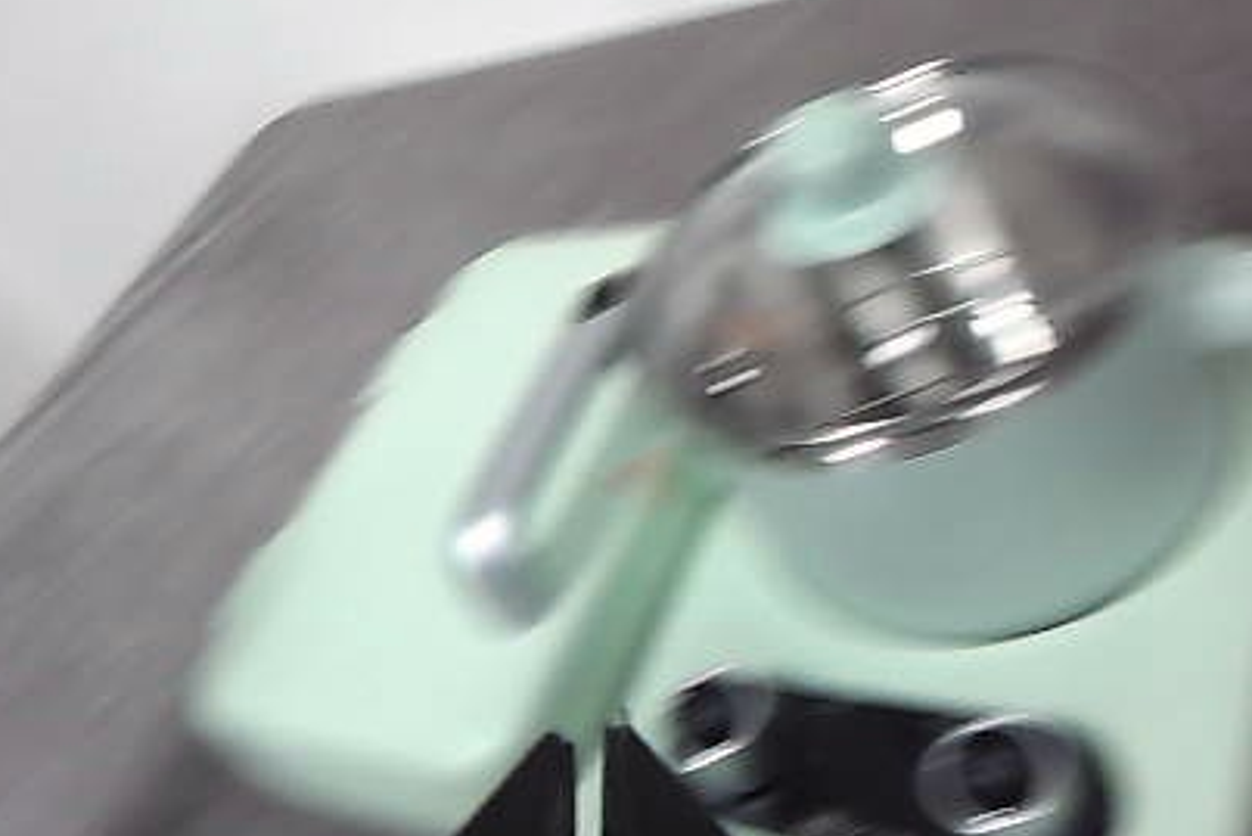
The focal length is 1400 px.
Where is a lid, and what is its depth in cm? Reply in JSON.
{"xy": [939, 231], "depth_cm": 36.7}
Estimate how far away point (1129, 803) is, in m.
0.346
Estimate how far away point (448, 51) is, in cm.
100.4
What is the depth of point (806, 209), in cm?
37.5
